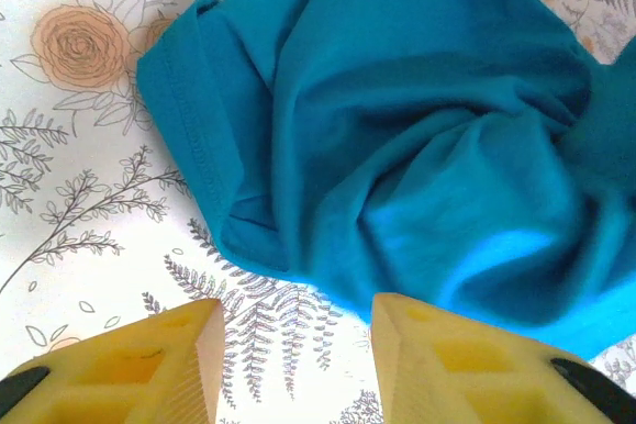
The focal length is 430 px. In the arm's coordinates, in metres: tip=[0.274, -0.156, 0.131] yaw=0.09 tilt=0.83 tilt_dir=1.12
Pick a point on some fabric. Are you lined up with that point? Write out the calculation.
Fabric: at (434, 149)
Where the gripper would land if it went straight down: (174, 290)
Error right in the picture ≈ 0.090 m
Error up in the picture ≈ 0.057 m
Picture right, in the arm's axes = (cos(yaw), sin(yaw)) = (cos(0.09), sin(0.09)) = (0.996, 0.090)
Picture up, in the arm's axes = (-sin(yaw), cos(yaw)) = (-0.090, 0.996)
Move = error right × picture right + error up × picture up = 0.090 × (0.996, 0.090) + 0.057 × (-0.090, 0.996) = (0.085, 0.065) m
New position = tip + move = (0.274, -0.156) + (0.085, 0.065) = (0.359, -0.091) m
Distance to move = √(0.085² + 0.065²) = 0.107 m
Lined up (within 0.02 m)? 0.107 ≥ 0.02, so no
